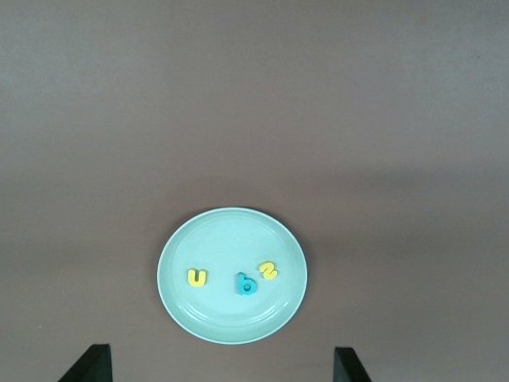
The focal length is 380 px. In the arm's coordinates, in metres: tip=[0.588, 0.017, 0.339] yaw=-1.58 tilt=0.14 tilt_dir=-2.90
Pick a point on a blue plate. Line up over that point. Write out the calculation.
Blue plate: pixel (232, 267)
Going straight down, the gripper lands at: (230, 197)
Offset right in the picture ≈ 0.001 m
Offset up in the picture ≈ -0.097 m
Picture right, in the arm's axes = (cos(yaw), sin(yaw)) = (cos(-1.58), sin(-1.58)) = (-0.009, -1.000)
Picture up, in the arm's axes = (-sin(yaw), cos(yaw)) = (1.000, -0.009)
Move = offset right × picture right + offset up × picture up = 0.001 × (-0.009, -1.000) + (-0.097) × (1.000, -0.009) = (-0.097, 0.000) m
Goal = tip + move = (0.588, 0.017) + (-0.097, 0.000) = (0.491, 0.017) m
Distance to move = √((-0.097)² + 0.000²) = 0.097 m
Lined up before moving (within 0.02 m)? 0.097 ≥ 0.02, so no
